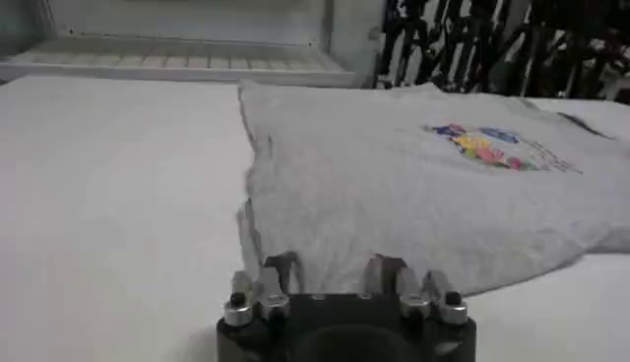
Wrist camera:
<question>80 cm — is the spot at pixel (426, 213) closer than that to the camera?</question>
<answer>yes</answer>
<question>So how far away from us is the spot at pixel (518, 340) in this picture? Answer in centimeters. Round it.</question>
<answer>About 21 cm from the camera.</answer>
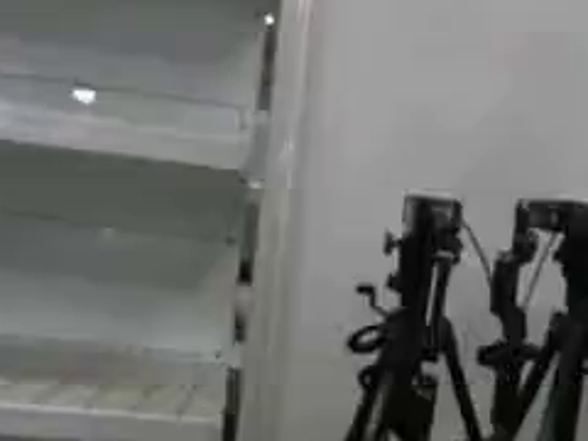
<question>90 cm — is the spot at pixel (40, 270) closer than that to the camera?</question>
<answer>no</answer>
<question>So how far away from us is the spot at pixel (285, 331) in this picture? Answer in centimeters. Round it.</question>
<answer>About 163 cm from the camera.</answer>
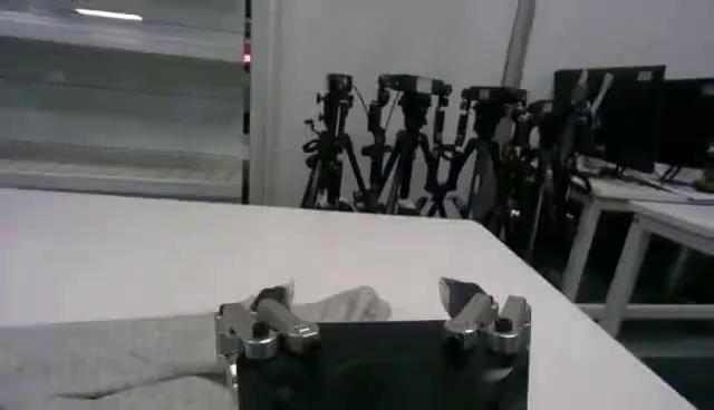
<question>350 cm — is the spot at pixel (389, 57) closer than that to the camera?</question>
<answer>yes</answer>
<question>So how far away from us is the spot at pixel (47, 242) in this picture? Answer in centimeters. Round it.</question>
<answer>About 48 cm from the camera.</answer>
